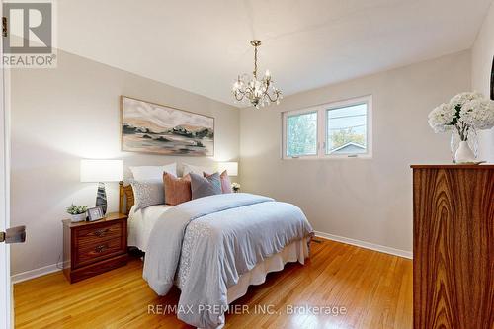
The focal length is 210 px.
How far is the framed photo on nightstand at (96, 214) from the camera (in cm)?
229.1
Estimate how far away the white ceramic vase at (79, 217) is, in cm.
220.1
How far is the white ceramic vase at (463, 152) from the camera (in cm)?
108.4
